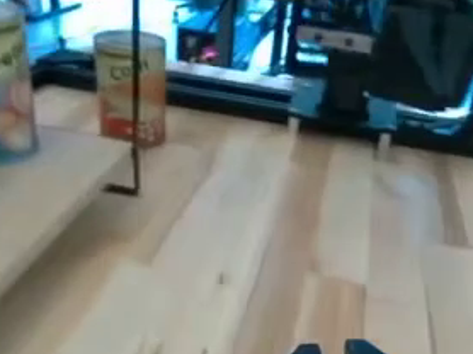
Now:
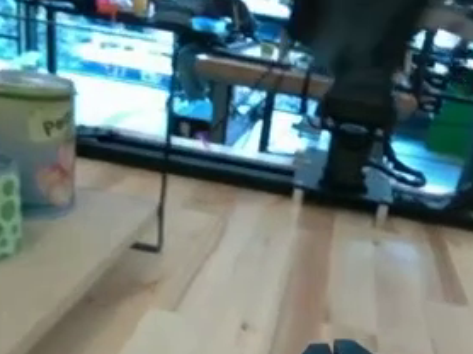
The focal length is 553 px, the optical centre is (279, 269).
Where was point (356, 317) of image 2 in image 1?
[346, 265]
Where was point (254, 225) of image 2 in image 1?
[244, 160]
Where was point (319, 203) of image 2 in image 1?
[317, 132]
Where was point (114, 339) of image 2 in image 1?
[80, 298]
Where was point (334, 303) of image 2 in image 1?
[323, 249]
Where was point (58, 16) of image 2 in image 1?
out of view
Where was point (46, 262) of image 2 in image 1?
out of view
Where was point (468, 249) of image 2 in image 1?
out of view
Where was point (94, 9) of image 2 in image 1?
out of view
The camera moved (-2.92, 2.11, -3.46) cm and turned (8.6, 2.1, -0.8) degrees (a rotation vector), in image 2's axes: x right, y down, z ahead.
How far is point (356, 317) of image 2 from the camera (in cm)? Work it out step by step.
Match in image 1: (346, 265)
Lens distortion: small
Corrected for the turn = (346, 265) rotated by (-8.6, -2.1, 0.8) degrees = (326, 349)
Disparity in y = 349 - 317 = 32 px
Pixels from centre = 349 - 269 = 80 px
Depth = (focal length * move down - pixels from centre * move ahead) / disparity = (553 * 2.11 - 80 * (-3.46)) / 32 = (1166.83 - (-276.8)) / 32 = 1443.63 / 32 = 45.1 cm
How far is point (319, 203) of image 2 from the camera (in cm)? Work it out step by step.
Match in image 1: (317, 132)
Lens distortion: small
Corrected for the turn = (317, 132) rotated by (-8.6, -2.1, 0.8) degrees = (297, 218)
Disparity in x = 297 - 319 = -22 px
Pixels from centre = 297 - 279 = 18 px
Depth = (focal length * move right - pixels from centre * move ahead) / disparity = (553 * (-2.92) - 18 * (-3.46)) / (-22) = (-1614.76 - (-62.28)) / (-22) = -1552.48 / (-22) = 70.6 cm
